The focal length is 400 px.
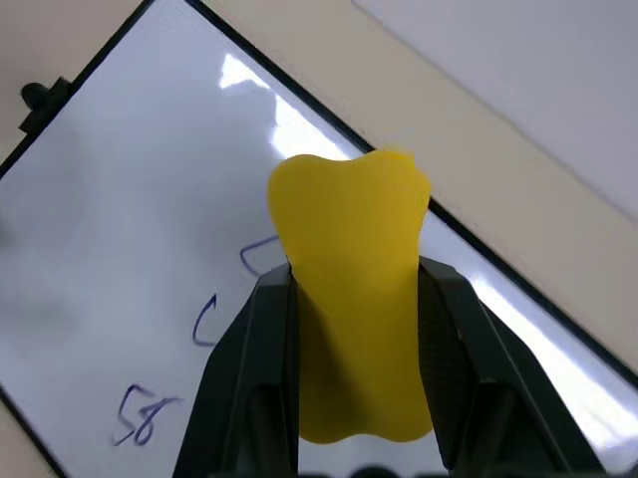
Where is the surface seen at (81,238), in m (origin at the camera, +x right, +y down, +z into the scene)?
(-0.104, 0.000, 0.175)

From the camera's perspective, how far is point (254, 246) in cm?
16.2

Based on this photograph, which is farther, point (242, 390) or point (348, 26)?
point (348, 26)

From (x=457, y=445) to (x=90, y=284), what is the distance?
6.45 inches

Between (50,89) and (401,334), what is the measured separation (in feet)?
0.622

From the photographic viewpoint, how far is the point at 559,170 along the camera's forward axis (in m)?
0.160

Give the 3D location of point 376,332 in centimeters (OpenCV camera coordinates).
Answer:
(1.4, 2.0, 8.6)

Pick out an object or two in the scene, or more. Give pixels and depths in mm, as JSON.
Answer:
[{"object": "yellow eraser", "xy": [349, 300], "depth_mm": 86}]

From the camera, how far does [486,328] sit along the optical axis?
6.8 cm

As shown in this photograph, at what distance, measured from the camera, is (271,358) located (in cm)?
6.5

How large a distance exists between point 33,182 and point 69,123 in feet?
0.105

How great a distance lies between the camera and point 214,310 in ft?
0.536

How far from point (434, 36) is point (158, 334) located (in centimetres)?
17.6

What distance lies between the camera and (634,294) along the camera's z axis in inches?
5.90

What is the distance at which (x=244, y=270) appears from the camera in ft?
0.531

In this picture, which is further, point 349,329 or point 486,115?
point 486,115

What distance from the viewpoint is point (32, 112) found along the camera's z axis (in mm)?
178

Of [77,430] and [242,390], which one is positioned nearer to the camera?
[242,390]
